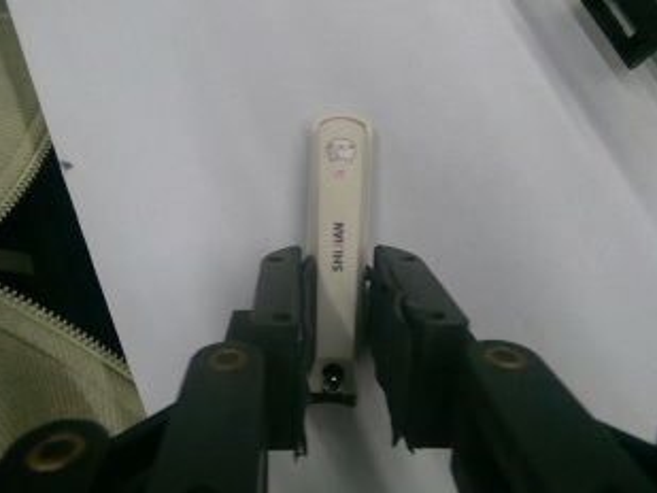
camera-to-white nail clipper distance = 10.8 cm
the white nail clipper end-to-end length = 6.4 cm
